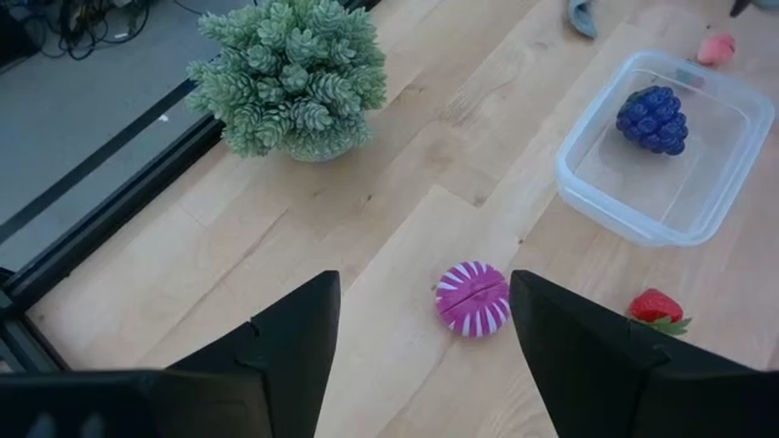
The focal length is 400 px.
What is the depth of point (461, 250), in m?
0.331
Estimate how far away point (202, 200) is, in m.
0.369
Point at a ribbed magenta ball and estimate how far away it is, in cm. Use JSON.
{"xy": [472, 298], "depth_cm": 27.5}
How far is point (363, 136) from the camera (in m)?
0.312
